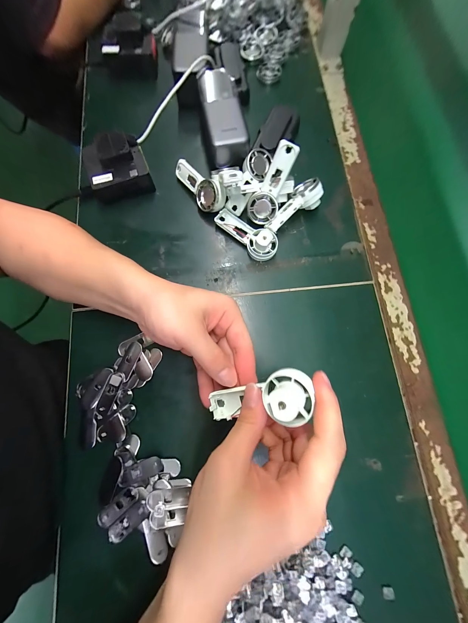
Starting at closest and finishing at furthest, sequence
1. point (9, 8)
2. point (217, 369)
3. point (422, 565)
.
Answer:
point (217, 369), point (422, 565), point (9, 8)

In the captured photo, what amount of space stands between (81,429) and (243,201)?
349 mm

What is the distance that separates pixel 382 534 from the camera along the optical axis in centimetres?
24.1

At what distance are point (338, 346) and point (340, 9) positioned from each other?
53.3 centimetres

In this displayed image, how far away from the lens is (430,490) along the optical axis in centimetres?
25.0

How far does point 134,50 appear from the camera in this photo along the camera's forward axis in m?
0.364

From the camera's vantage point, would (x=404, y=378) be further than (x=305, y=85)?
No

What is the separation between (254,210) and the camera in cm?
30.9

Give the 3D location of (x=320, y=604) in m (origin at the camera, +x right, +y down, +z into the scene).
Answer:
(0.085, 0.290, 0.224)

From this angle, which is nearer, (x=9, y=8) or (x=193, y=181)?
(x=193, y=181)

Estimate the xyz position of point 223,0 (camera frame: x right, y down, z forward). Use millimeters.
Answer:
(-18, -553, 401)

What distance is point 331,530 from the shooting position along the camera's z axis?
0.239 meters

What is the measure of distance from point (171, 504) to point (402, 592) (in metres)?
0.250

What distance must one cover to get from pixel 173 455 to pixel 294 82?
1.950ft

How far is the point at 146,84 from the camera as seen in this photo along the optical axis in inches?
15.38

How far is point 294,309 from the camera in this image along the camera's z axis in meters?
0.301

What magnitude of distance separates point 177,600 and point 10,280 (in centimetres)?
51.9

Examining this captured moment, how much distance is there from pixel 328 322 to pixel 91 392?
0.307 m

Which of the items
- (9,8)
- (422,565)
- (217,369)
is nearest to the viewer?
(217,369)

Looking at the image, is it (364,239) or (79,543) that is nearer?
(79,543)

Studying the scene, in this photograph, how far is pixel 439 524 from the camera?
24.2 centimetres

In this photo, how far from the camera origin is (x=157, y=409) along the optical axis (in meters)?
0.270

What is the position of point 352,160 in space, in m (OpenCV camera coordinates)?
(0.187, -0.237, 0.355)
